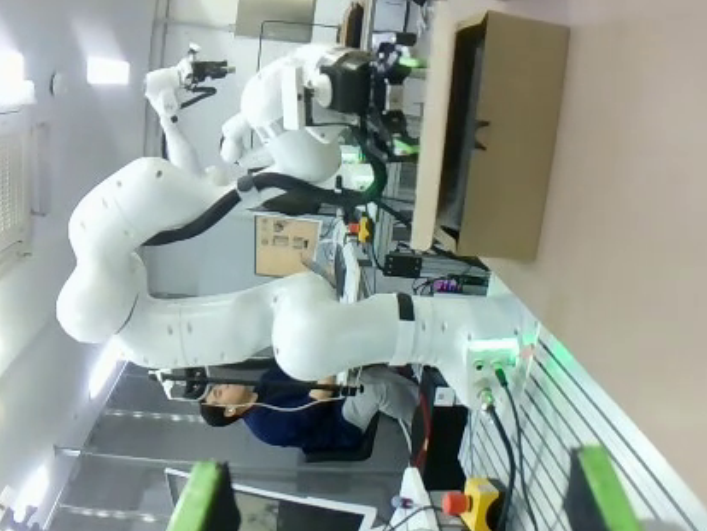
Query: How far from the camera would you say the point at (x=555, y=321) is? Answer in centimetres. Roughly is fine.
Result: 54cm
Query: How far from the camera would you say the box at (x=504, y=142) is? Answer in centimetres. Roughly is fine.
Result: 60cm
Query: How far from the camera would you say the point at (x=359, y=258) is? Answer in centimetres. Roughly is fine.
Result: 265cm
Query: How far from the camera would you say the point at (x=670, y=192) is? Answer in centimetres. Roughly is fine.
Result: 38cm
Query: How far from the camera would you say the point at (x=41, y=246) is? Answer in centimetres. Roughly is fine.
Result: 330cm
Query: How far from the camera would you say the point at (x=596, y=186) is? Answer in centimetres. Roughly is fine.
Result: 49cm
